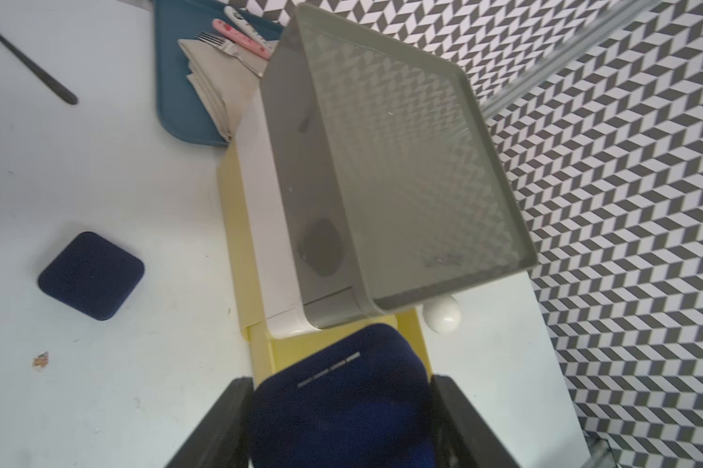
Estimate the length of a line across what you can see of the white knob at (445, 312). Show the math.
Real size ≈ 2.9 cm
Edges: (424, 320), (460, 308)
Size in pixels = √((460 - 424)² + (320 - 308)²) = 38 px
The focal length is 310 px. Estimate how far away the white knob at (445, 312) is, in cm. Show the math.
Distance = focal length × real size / size in pixels = 310 × 2.9 / 38 = 23.7 cm
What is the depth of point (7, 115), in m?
0.283
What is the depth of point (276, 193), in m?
0.254
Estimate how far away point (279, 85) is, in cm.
24.1
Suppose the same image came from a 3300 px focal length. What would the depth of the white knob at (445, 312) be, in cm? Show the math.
Distance = focal length × real size / size in pixels = 3300 × 2.9 / 38 = 251.8 cm
